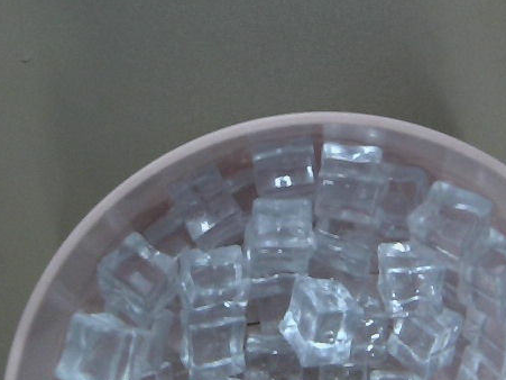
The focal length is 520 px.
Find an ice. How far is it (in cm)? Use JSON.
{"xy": [322, 317], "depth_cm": 20.8}
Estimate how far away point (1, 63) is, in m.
0.255
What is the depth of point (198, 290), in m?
0.201
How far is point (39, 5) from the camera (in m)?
0.255
